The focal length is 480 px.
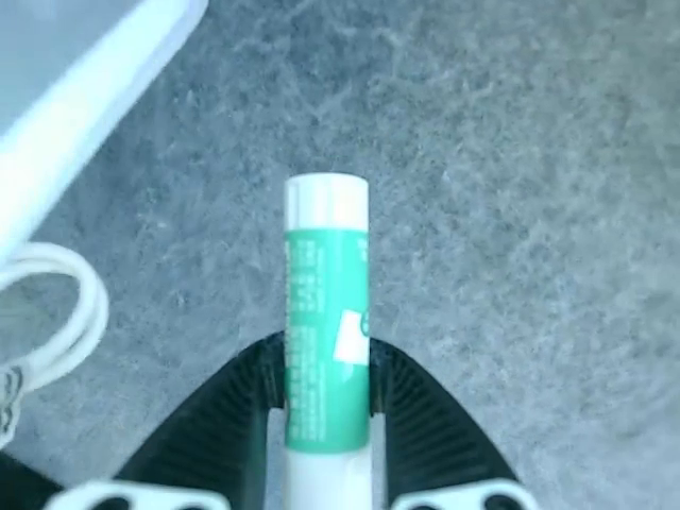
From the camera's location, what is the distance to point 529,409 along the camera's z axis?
0.243m

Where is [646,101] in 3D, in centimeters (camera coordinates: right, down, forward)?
(11.9, -6.3, 19.6)

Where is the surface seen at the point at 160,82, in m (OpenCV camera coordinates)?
(-0.077, -0.069, 0.191)

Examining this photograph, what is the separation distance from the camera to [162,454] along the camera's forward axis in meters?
0.083

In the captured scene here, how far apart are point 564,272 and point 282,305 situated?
13.0 centimetres

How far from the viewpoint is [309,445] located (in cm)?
10.9

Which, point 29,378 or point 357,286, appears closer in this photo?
point 357,286

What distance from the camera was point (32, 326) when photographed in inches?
8.88

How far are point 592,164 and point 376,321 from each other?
116 mm

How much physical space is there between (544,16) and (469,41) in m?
0.030

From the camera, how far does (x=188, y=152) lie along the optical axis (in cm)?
20.0

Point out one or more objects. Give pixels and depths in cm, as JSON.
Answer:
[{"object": "green glue stick", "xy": [324, 320], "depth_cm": 10.8}]

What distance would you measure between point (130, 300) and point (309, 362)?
0.478ft

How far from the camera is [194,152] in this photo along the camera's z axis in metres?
0.200

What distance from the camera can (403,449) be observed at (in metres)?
0.089

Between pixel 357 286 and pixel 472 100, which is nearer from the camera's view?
pixel 357 286

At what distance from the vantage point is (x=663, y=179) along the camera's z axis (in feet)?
0.677
